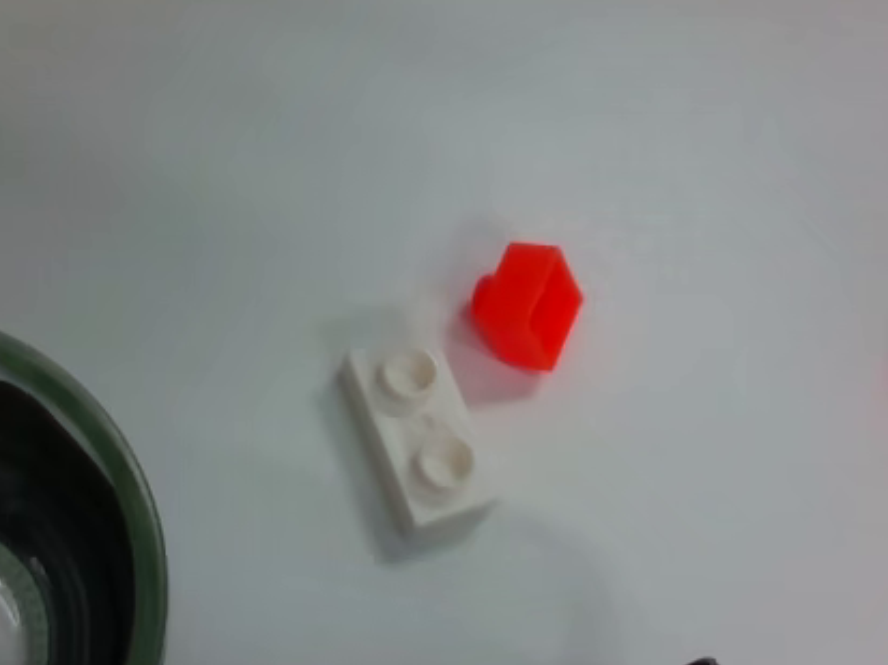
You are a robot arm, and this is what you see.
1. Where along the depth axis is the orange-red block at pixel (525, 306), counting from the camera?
approximately 8 inches
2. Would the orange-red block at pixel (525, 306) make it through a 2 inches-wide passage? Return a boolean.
true
